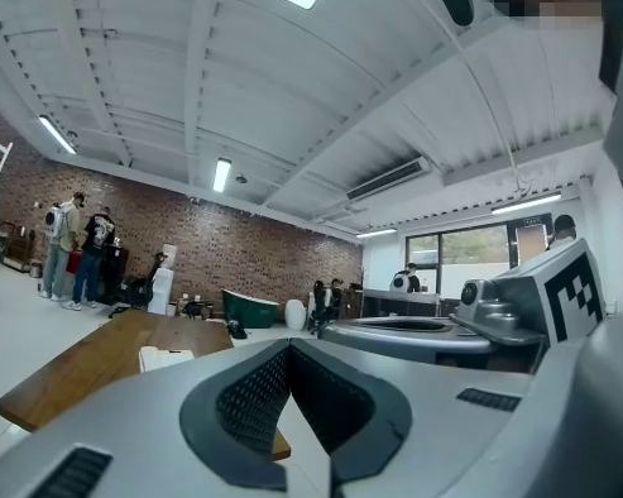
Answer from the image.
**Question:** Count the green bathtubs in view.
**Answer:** There is one green bathtub.

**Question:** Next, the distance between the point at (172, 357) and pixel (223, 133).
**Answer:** 9.1 ft

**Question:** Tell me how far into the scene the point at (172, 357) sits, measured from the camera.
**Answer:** 1.4 ft

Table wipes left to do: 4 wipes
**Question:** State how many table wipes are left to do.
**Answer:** There are 4 wipes left to do.

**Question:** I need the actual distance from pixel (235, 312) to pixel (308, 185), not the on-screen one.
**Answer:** 9.0 ft

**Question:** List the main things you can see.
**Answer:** Gripper, wooden table, green bathtub, people, brick wall, ceiling lights, window

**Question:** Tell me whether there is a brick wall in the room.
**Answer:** Yes, there is.

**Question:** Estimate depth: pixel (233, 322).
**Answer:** 9.7 ft

